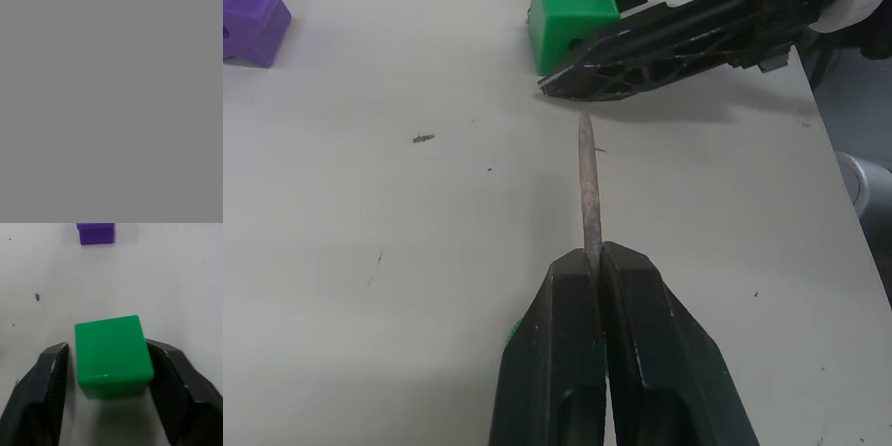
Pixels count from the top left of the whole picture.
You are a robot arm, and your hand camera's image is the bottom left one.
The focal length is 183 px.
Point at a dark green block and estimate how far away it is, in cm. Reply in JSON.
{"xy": [111, 353], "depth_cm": 7.4}
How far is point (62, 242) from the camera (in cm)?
15.5
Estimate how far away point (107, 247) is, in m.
0.146
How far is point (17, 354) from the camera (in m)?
0.105
